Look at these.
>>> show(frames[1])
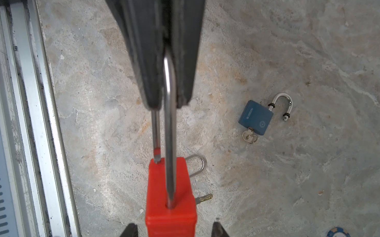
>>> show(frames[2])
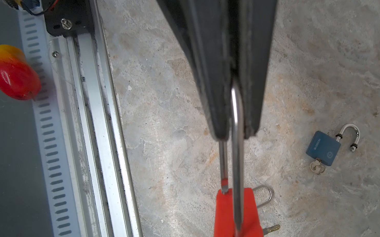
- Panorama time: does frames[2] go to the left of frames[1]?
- yes
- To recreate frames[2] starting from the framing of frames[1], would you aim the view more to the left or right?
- left
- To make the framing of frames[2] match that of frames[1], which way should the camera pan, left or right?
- right
